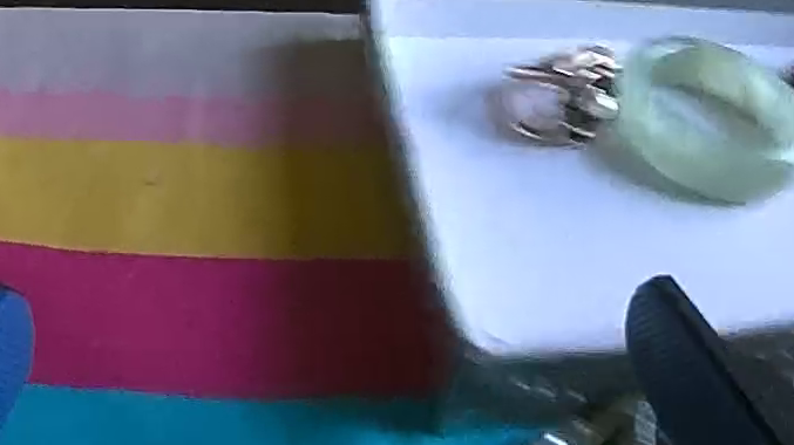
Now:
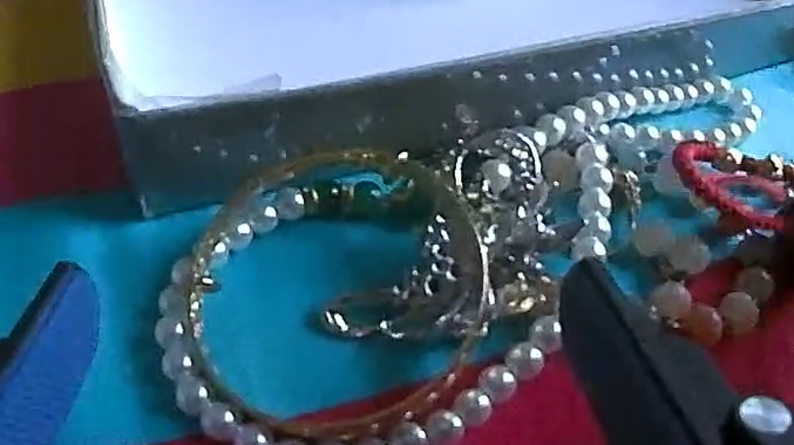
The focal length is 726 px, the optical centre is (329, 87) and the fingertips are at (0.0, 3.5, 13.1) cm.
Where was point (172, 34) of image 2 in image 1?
[481, 232]
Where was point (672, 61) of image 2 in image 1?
out of view
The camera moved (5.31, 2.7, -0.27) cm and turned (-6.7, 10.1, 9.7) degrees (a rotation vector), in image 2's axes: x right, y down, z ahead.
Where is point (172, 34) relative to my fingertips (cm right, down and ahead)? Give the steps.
Match in image 1: (481, 232)
Lens distortion: small
Without the rotation = (481, 232) rotated by (6.7, -10.1, -9.7) degrees = (364, 127)
Parallax in x = 364 − 172 = 192 px
Pixels from centre = 364 − 329 = 35 px
Depth = (focal length × move right − pixels from centre × move ahead) / parallax = (726 × 5.31 − 35 × (-0.27)) / 192 = (3855.06 − (-9.45)) / 192 = 3864.51 / 192 = 20.1 cm
Right of the camera = (x − centre x) × depth / focal length = (172 − 329) × 20.1 / 726 = -4.3 cm
Down from the camera = (y − centre y) × depth / focal length = (34 − 87) × 20.1 / 726 = -1.5 cm
From the fingertips = (right, down, depth) − fingertips = (-4.3, -1.5, 20.1) − (0.0, 3.5, 13.1) = (-4.3, -5.0, 7.0) cm
Between the fingers? no
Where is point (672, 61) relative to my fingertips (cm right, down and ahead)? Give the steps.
Match in image 1: out of view, so can't triangulate
Depth ≈ 19.1 cm
Right of the camera ≈ 9.8 cm
Down from the camera ≈ -0.7 cm
From the fingertips = (right, down, depth) − fingertips = (9.8, -0.7, 19.1) − (0.0, 3.5, 13.1) = (9.8, -4.2, 6.0) cm
Between the fingers? no
